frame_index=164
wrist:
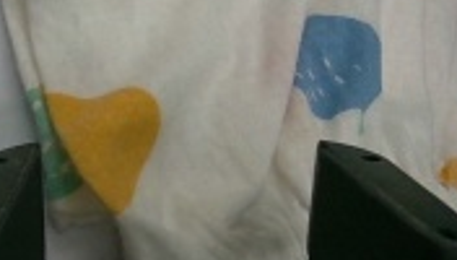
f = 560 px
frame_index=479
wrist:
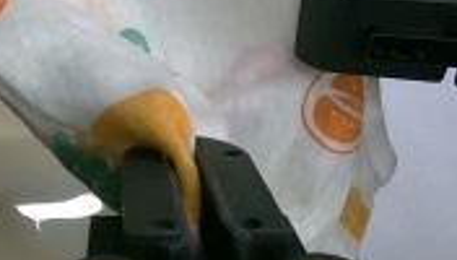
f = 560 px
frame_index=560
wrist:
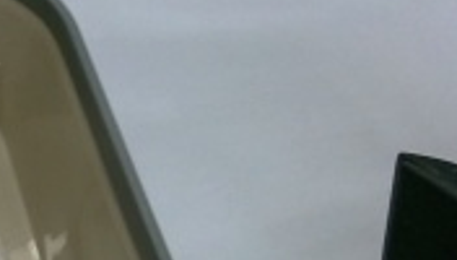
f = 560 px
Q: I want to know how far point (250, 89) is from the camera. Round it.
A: around 14 inches
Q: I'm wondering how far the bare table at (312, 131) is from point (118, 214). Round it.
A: around 8 inches
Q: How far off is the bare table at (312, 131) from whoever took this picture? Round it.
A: around 15 inches
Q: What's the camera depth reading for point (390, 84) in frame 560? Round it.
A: around 17 inches
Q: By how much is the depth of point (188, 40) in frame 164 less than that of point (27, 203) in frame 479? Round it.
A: 5 inches
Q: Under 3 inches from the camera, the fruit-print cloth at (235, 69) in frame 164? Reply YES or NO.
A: NO
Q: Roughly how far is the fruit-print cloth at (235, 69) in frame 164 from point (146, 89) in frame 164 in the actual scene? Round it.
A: around 1 inch
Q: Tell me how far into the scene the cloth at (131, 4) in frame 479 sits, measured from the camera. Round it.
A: around 6 inches
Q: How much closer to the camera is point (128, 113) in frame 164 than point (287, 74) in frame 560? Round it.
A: 11 inches
